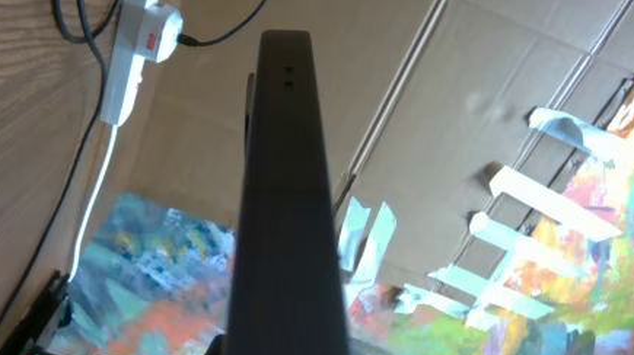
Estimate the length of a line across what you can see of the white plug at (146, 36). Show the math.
True span ≈ 5.8 cm
Endpoints: (119, 31), (175, 42)
Span in pixels = √((175 - 119)² + (42 - 31)²) = 57 px
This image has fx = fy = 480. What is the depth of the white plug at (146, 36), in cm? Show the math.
Depth = focal length · true span / span in pixels = 480 · 5.8 / 57 = 48.8 cm
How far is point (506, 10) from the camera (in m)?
0.87
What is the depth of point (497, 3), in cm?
86.5
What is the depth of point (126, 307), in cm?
119.8
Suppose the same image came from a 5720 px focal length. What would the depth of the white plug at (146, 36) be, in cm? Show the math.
Depth = focal length · true span / span in pixels = 5720 · 5.8 / 57 = 582.0 cm
